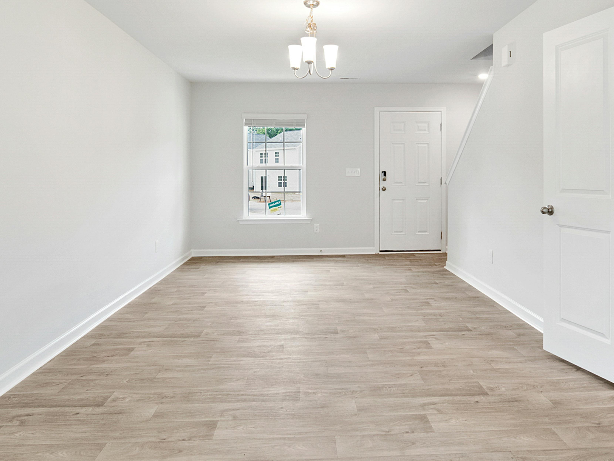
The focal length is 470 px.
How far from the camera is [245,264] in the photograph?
237 inches

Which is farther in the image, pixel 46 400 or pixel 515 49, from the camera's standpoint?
pixel 515 49

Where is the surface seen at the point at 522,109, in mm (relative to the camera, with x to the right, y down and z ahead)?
(1644, -920, 3470)

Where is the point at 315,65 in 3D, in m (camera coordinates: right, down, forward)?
(0.09, -1.71, 4.80)

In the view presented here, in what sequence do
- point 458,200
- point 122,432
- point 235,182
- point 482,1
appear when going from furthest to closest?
point 235,182 > point 458,200 > point 482,1 > point 122,432

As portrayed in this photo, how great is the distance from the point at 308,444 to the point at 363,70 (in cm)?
466

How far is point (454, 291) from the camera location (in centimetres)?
444

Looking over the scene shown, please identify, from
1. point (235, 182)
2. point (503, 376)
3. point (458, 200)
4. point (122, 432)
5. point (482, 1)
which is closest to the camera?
point (122, 432)

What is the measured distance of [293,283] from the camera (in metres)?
4.87

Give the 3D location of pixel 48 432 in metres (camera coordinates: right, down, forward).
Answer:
(-1.10, 0.86, 2.09)

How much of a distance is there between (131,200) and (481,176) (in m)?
3.25

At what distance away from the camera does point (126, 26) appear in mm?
3962

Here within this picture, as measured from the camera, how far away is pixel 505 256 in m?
3.88

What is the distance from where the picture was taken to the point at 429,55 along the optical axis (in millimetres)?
4871

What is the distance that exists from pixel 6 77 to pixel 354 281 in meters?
3.49

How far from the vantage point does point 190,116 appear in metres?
6.43

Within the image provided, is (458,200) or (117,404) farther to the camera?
(458,200)

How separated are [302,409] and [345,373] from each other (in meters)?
0.46

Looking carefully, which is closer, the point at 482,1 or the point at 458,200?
the point at 482,1

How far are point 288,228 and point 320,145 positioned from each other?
1.24 m

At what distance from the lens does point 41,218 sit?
9.23 ft

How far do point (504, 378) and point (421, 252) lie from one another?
413cm

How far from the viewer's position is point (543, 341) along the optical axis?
297cm
